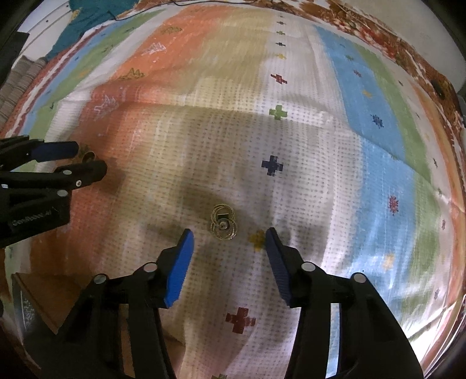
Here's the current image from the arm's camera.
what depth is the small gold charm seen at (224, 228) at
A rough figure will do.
Approx. 12 centimeters
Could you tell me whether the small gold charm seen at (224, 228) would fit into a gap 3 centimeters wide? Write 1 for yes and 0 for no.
1
